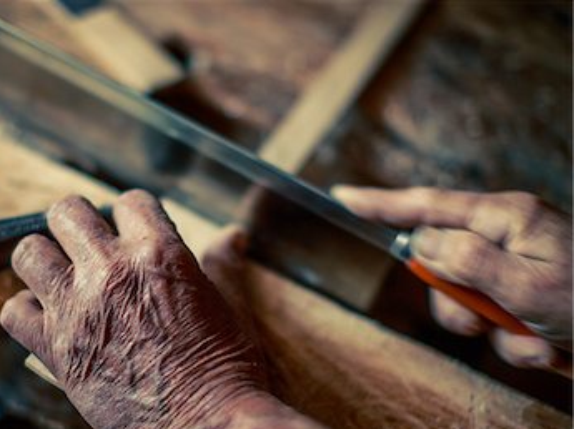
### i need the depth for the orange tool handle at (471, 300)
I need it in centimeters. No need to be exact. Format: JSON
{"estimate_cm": 65}

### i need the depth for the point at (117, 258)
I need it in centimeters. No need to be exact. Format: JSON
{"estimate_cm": 58}

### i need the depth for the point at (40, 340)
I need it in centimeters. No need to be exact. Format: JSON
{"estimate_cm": 59}

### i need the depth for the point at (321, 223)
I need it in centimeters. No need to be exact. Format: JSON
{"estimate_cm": 68}

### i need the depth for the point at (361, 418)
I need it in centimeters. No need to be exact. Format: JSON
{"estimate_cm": 63}

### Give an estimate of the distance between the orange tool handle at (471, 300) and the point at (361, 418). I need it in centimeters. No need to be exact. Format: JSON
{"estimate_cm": 8}

